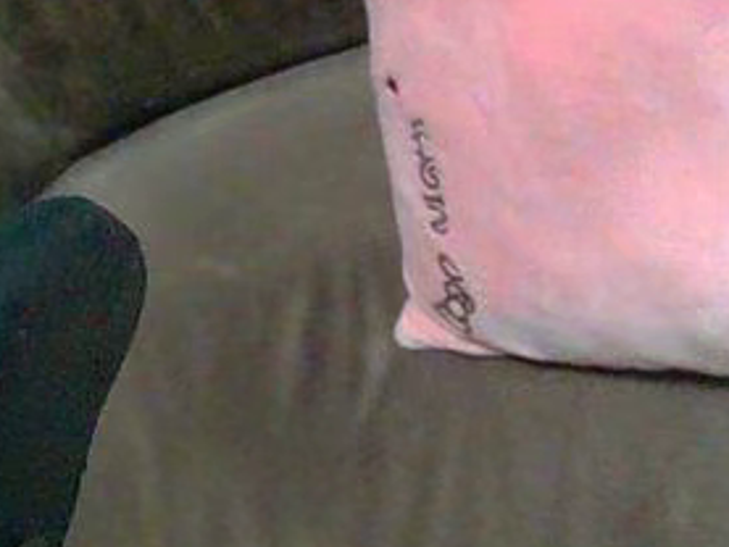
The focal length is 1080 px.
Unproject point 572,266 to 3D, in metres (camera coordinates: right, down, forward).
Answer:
(0.093, -0.003, 0.474)

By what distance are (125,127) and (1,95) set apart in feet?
0.30

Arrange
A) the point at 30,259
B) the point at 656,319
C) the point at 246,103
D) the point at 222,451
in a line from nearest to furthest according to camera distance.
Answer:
1. the point at 30,259
2. the point at 656,319
3. the point at 222,451
4. the point at 246,103

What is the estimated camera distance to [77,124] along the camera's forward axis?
712mm

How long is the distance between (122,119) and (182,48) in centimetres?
6.8

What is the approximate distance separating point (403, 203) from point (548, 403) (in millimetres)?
122

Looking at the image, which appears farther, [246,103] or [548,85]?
[246,103]

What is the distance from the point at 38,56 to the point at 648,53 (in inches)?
16.14

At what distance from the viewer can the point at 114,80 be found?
0.70 metres

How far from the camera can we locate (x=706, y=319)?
0.46 meters

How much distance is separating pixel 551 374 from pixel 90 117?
36.1 centimetres

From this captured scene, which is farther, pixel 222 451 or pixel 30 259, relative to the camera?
pixel 222 451

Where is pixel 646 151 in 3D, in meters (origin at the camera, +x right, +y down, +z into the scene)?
(0.115, -0.050, 0.431)

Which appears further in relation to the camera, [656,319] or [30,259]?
[656,319]

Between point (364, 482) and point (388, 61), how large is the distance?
0.20 m

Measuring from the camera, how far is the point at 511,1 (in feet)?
1.38

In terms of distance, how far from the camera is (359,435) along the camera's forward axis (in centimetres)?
53.9

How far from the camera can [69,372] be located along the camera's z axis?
8.5cm

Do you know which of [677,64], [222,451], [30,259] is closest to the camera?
[30,259]

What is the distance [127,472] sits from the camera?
55.7cm

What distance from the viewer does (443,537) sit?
1.653ft

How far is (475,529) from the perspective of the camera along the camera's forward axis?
50.3 centimetres

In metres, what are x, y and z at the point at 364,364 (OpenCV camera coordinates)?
(0.001, 0.046, 0.561)
